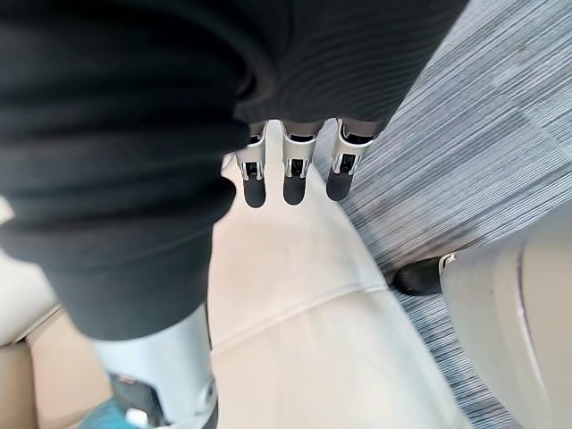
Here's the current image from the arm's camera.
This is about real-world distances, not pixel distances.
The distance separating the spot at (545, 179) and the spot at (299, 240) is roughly 47 cm.
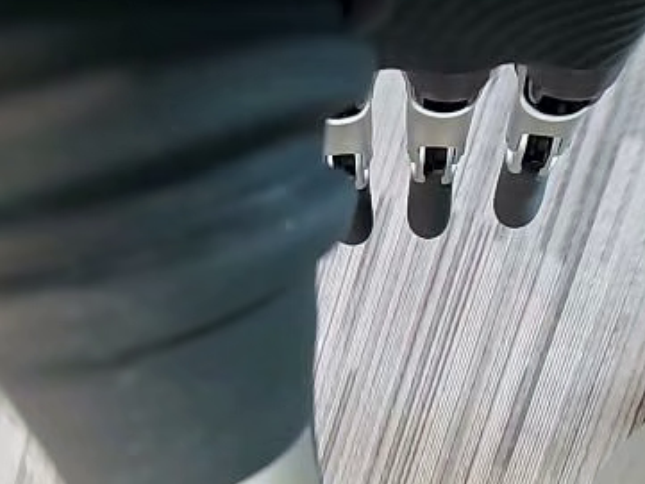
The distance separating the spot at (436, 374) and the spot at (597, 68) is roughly 52 cm.
